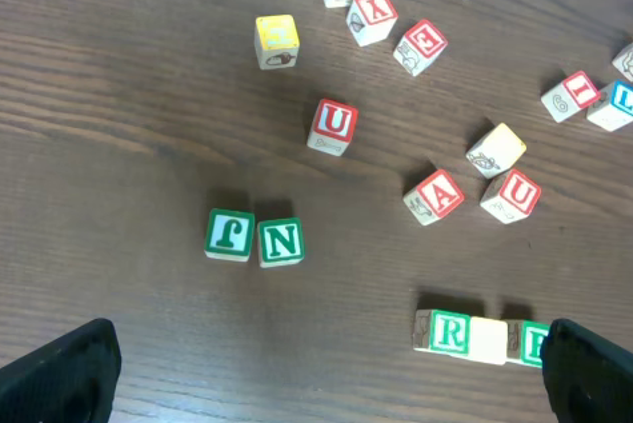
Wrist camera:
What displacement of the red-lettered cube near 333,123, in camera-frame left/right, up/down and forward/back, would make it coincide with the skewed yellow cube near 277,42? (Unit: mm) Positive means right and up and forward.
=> [-44, 66, 10]
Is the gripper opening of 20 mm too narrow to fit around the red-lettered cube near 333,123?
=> yes
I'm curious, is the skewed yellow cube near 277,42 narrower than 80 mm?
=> yes
